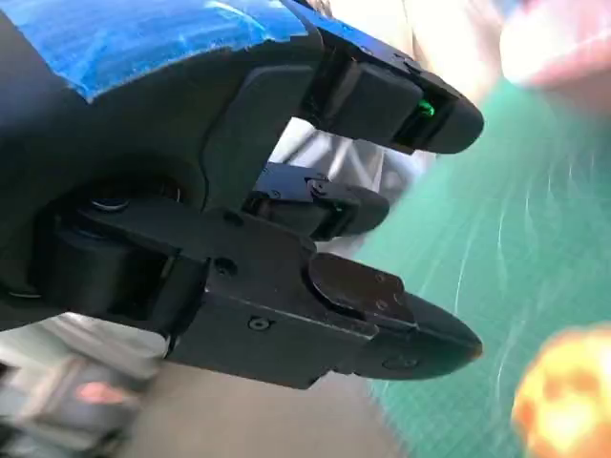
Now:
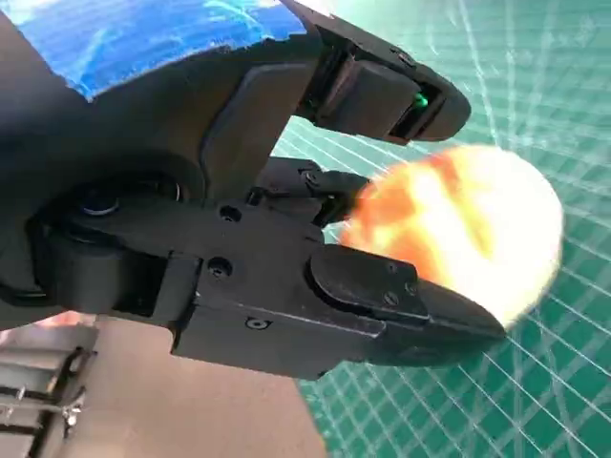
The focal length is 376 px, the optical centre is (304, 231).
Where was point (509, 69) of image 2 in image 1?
out of view
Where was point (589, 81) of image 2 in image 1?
out of view
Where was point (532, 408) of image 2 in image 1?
out of view
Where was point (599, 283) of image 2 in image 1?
out of view
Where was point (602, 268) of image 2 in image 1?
out of view
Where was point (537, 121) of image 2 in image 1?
out of view
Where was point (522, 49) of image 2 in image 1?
out of view
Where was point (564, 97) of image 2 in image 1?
out of view
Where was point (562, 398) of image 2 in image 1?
out of view
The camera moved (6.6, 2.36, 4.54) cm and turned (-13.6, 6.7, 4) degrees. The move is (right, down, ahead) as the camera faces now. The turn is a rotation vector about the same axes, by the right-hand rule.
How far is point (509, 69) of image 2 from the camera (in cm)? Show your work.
In image 1: out of view, so can't triangulate
Estimated depth ~ 18.0 cm
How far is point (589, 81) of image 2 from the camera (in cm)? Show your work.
In image 1: out of view, so can't triangulate
Estimated depth ~ 14.5 cm
